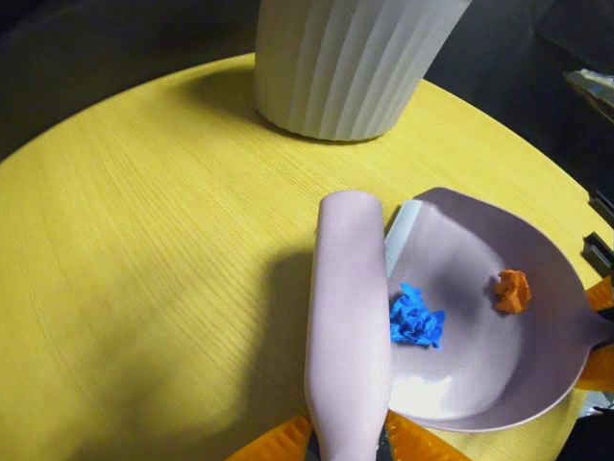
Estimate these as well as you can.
> The surface at column 585, row 214 nearer to the lens than the surface at column 282, row 46?
No.
> As seen in the photo, which lies farther from the camera: the surface at column 545, row 175 or the surface at column 301, row 313?
surface at column 545, row 175
> Please report how much more distance separates the camera from the surface at column 367, row 101 than from the surface at column 196, row 350. Measure in centimetres. Leave out the unit.
9.7
> So how far is the surface at column 367, row 101 from the surface at column 196, row 350, in centimetres? Leave out the unit.
27.0
> Is the surface at column 254, row 150 more distant from the camera than 40 cm?
No.
> From the surface at column 254, row 150, how far is the surface at column 301, row 313, in centimetres? Leave out the unit.
18.9
